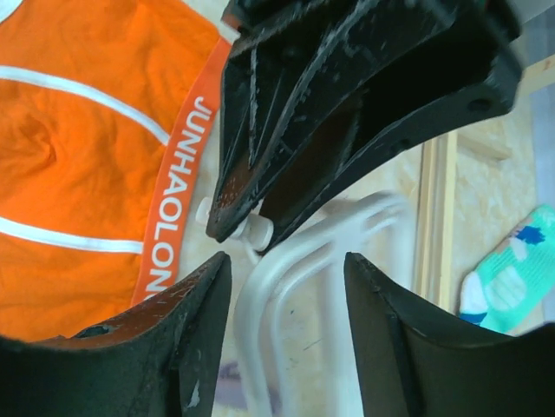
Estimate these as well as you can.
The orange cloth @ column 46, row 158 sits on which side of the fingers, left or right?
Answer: The orange cloth @ column 46, row 158? left.
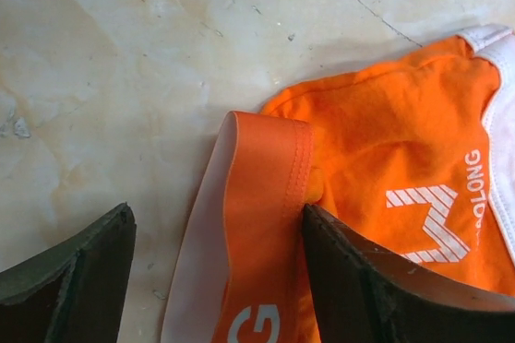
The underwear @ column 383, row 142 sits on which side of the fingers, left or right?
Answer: The underwear @ column 383, row 142? right.
